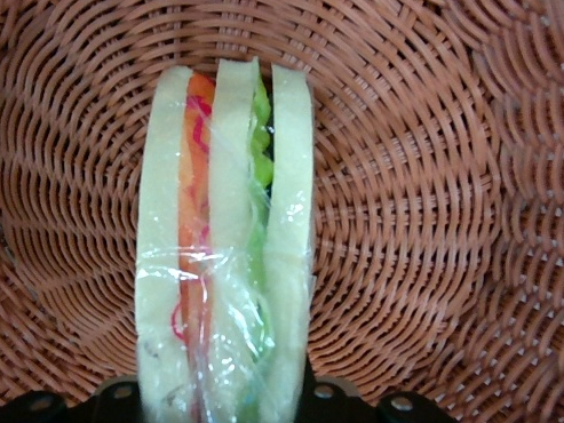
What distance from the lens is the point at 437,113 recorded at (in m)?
0.155

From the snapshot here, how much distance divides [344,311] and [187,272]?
94mm

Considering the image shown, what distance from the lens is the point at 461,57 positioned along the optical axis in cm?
15.0

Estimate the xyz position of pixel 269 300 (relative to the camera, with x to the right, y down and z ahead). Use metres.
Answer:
(-0.003, 0.023, 0.116)

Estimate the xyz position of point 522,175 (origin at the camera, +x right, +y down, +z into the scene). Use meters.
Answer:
(0.083, -0.012, 0.155)

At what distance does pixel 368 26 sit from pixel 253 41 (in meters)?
0.040

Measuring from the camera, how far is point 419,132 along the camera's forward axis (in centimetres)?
15.8

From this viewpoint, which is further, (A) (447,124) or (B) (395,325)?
(B) (395,325)

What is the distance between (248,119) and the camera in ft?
0.408

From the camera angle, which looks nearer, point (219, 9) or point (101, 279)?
point (219, 9)

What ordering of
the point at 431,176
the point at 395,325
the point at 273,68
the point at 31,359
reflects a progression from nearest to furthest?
the point at 273,68, the point at 431,176, the point at 395,325, the point at 31,359

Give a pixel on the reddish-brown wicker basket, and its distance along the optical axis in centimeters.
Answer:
[449, 217], 16.9 centimeters

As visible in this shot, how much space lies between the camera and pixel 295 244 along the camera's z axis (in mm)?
119

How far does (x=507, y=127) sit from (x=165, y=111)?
11.4 centimetres

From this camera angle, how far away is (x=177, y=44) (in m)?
0.159

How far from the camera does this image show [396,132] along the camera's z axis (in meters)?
0.160

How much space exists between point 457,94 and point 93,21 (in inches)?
5.26

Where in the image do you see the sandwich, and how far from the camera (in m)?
(227, 276), 0.115 m

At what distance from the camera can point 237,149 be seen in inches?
4.78
